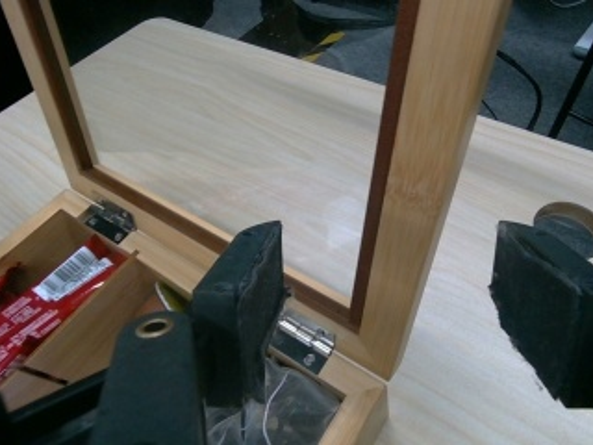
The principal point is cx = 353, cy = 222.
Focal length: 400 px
how far is the hinge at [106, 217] from the camera along each axis (x right, y down, z forward)? give three numbers in centimeters. -> -14.5, -0.2, 23.6
